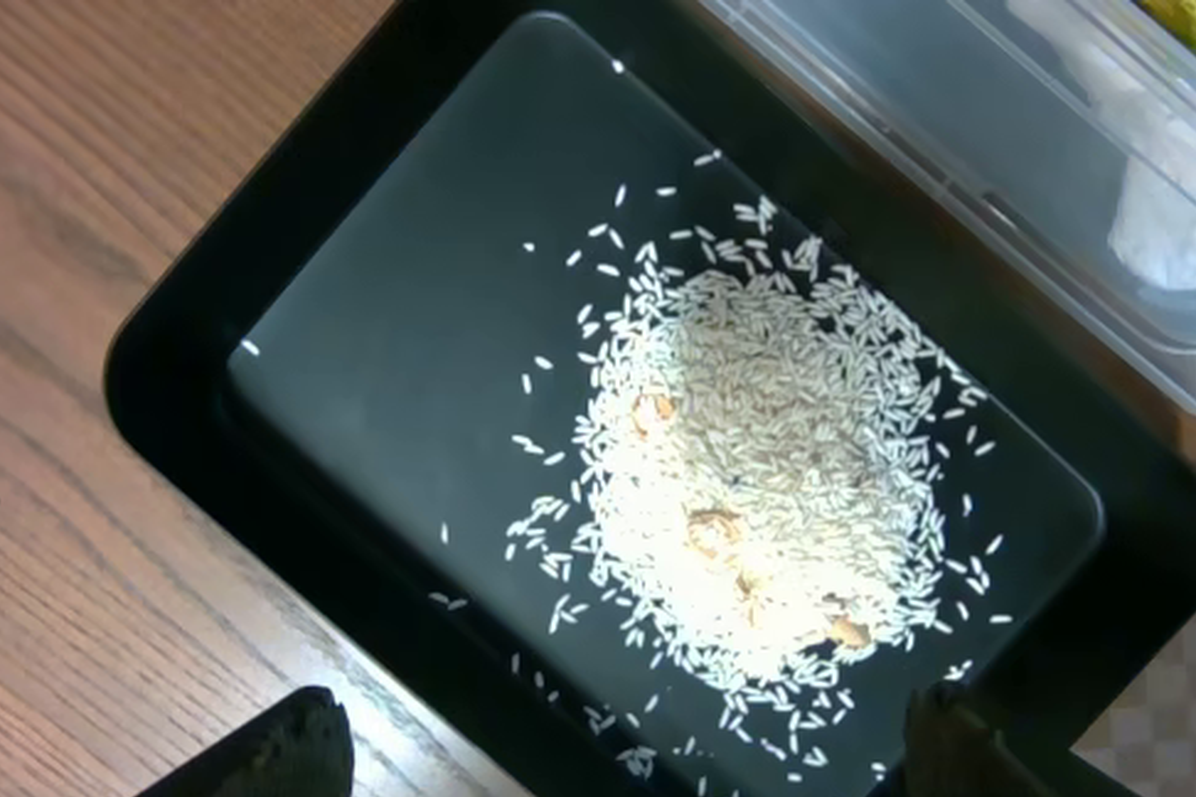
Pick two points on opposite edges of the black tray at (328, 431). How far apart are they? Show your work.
Actual size ~ 25.0 cm
Edge pixels: (295, 128), (936, 677)
Size in the image = sqrt((936 - 295)**2 + (677 - 128)**2) = 844 px
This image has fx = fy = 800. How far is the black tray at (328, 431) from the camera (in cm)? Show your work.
Depth = focal length * actual size / size in the image = 800 * 25.0 / 844 = 23.7 cm
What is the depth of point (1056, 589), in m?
0.253
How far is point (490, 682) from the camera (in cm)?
25.0
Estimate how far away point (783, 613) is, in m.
0.251
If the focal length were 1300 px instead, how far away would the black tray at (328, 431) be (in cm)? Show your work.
Depth = focal length * actual size / size in the image = 1300 * 25.0 / 844 = 38.5 cm
